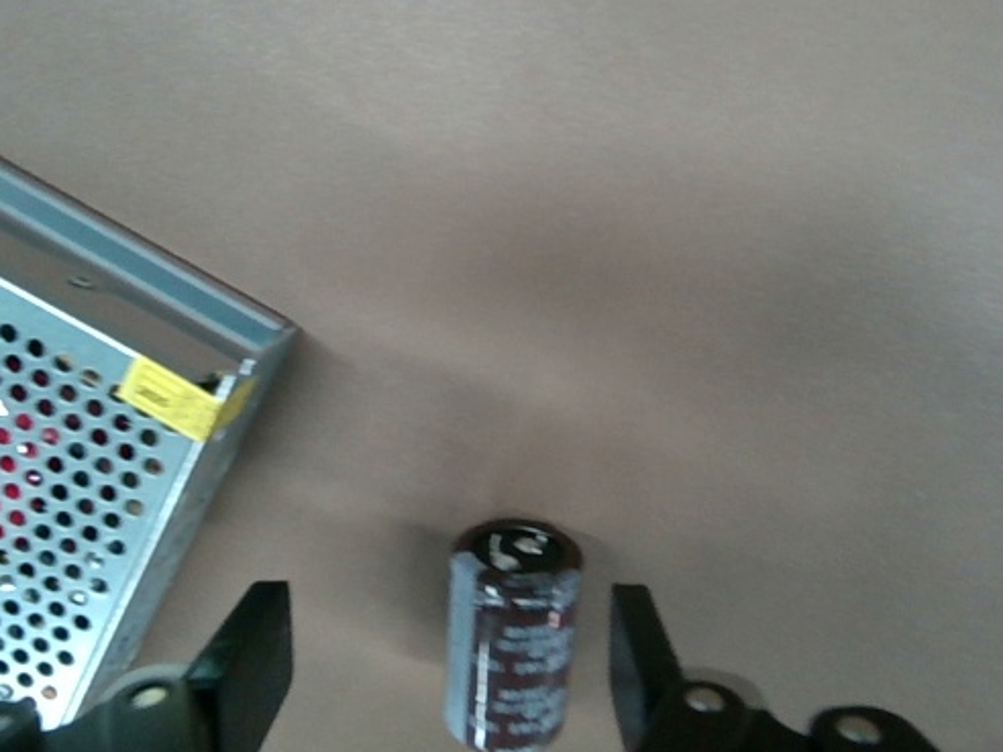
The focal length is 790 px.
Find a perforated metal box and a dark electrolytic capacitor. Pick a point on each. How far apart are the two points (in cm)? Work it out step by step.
Perforated metal box: at (3, 463), depth ≈ 16.1 cm
Dark electrolytic capacitor: at (516, 634), depth ≈ 17.2 cm
Difference across the image ≈ 11.3 cm
Depth difference = 17.2 − 16.1 = 1.1 cm
Distance = √(difference across the image² + depth difference²) = √(11.3² + 1.1²) = 11.4 cm
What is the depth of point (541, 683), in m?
0.176
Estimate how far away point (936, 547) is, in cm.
18.6
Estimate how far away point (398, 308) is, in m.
0.182
